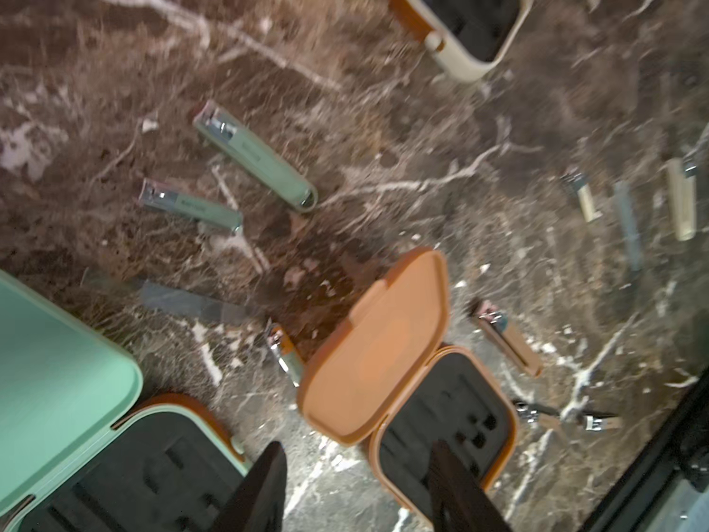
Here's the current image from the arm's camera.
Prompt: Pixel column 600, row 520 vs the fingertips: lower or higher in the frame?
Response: Pixel column 600, row 520 is lower in the frame.

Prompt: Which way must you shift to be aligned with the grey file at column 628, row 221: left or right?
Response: Right, I think.

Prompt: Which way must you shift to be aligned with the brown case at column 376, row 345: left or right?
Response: Right, I think.

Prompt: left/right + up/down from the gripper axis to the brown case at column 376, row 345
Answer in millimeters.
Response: It's 11 mm right and 22 mm down.

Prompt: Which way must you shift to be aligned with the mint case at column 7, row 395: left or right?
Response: Left, I think.

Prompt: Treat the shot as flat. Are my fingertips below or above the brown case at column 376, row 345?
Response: In the shot, the fingertips are below the brown case at column 376, row 345.

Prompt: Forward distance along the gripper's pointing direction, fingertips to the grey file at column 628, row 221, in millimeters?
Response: 263 mm forward.

